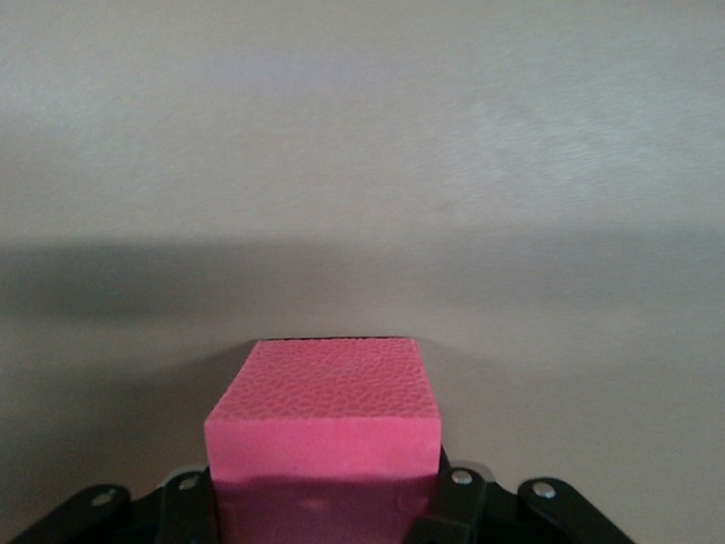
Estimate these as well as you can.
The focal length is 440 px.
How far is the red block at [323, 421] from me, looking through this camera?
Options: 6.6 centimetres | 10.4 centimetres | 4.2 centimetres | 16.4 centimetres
10.4 centimetres
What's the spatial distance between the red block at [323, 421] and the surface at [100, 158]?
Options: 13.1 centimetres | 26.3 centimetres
13.1 centimetres
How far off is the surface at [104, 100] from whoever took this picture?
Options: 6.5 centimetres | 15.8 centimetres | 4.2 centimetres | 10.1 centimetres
15.8 centimetres
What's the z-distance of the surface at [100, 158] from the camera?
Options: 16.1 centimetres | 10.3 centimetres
16.1 centimetres
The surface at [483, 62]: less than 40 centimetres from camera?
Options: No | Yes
Yes
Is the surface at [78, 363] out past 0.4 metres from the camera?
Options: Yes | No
No
